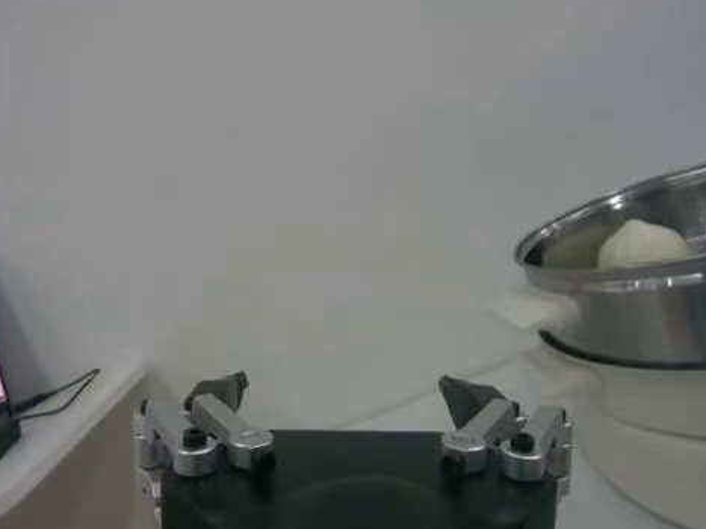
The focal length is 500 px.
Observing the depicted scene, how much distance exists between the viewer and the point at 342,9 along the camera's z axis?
0.67 metres

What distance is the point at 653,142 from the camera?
2.331ft

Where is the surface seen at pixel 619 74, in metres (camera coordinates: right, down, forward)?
(0.363, -0.259, 0.696)

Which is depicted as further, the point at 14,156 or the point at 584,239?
the point at 14,156

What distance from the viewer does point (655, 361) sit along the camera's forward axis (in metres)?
0.34

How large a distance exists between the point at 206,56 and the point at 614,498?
2.261ft

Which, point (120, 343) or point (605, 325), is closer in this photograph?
point (605, 325)

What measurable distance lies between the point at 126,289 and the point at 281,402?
0.29 meters

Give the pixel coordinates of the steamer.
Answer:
(687, 293)

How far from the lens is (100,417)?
1.870 ft

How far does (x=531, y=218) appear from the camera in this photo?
71.9 centimetres

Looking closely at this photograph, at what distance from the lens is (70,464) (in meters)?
0.75

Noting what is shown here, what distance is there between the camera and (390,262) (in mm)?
719

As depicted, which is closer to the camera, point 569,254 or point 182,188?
point 569,254

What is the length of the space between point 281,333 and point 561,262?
15.63 inches

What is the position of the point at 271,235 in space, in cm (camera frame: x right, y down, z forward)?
(-11.8, -4.2, 70.8)

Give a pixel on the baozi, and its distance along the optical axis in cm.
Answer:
(641, 244), 47.9 cm

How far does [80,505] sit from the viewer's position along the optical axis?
0.76 m

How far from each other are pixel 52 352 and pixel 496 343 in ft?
2.19
